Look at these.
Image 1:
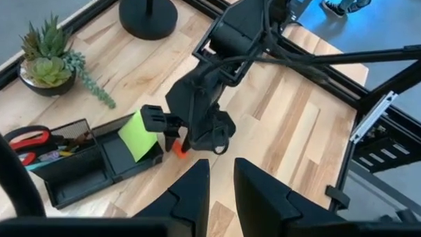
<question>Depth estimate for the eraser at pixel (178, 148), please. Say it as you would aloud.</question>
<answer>Fifty-four centimetres.</answer>
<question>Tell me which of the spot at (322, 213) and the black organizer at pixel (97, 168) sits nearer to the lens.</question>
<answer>The spot at (322, 213).</answer>
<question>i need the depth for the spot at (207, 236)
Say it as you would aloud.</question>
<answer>Forty-eight centimetres.</answer>
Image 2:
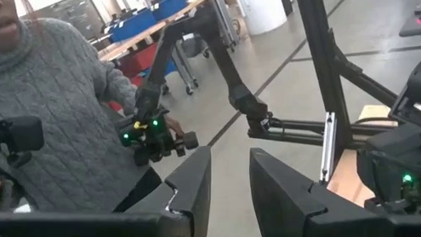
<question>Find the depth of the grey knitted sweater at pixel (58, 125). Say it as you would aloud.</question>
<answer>Fifty-five centimetres.</answer>
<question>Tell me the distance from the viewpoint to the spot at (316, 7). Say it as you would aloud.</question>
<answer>Fifty-one centimetres.</answer>
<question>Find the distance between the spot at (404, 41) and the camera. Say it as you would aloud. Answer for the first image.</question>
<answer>Two hundred fifty-five centimetres.</answer>
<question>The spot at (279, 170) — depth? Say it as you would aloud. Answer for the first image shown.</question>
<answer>Fifty-nine centimetres.</answer>
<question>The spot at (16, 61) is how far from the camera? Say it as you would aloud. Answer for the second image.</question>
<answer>Fifty centimetres.</answer>
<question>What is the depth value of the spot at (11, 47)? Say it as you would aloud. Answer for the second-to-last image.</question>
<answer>One hundred forty-four centimetres.</answer>
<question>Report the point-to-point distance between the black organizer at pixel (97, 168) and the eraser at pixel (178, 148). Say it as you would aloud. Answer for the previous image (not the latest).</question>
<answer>Sixteen centimetres.</answer>
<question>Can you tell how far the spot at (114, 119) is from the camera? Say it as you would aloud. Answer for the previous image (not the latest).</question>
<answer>Forty-eight centimetres.</answer>
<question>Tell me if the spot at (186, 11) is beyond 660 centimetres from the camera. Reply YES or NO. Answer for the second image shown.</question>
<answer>NO.</answer>
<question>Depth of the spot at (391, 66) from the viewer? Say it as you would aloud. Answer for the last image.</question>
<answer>Two hundred forty centimetres.</answer>
